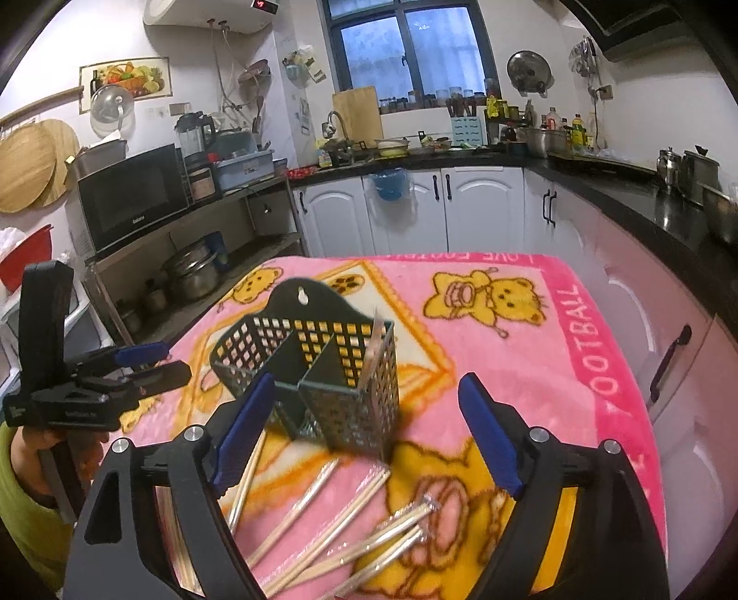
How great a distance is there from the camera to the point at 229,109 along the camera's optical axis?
4.363ft

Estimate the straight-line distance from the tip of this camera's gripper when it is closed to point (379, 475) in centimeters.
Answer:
16.4

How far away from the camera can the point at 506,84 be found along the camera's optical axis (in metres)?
1.22

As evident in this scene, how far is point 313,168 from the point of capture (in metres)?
1.44

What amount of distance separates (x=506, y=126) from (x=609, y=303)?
1.42 meters

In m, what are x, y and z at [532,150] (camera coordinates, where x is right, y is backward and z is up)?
(0.812, -1.056, 0.745)

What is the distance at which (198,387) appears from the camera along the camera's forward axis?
1.246ft

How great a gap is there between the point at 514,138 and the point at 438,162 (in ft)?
2.07

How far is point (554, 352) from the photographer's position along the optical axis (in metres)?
0.31

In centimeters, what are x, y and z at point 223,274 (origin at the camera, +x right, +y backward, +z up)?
(-66.9, -120.6, 13.5)

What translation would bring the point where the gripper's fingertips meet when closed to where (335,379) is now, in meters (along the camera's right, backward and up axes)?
(-0.031, -0.143, -0.039)

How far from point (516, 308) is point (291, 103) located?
75.33 inches

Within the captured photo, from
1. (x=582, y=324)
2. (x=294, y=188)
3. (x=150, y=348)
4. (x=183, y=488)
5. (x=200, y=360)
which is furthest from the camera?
(x=294, y=188)

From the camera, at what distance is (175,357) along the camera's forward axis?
0.46m

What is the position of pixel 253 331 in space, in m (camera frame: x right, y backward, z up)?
(-0.129, -0.306, -0.033)

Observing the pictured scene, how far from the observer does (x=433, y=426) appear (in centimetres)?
27.0

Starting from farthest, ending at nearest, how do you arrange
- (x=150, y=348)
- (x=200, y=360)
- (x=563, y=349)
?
1. (x=200, y=360)
2. (x=563, y=349)
3. (x=150, y=348)

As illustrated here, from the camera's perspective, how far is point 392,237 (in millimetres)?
1498

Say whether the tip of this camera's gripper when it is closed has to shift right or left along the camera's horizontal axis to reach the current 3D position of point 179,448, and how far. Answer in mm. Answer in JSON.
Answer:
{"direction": "left", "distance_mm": 56}

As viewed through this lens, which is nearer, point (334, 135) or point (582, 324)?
point (582, 324)

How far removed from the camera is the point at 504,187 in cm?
114.9

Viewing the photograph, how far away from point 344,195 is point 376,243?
31.9 centimetres

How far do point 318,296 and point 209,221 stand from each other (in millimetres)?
1479

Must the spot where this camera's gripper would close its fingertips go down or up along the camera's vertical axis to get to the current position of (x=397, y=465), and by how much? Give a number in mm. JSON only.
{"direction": "down", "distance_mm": 119}

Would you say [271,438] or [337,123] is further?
[337,123]

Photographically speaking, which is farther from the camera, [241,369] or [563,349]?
[563,349]

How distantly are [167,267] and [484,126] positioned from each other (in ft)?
6.21
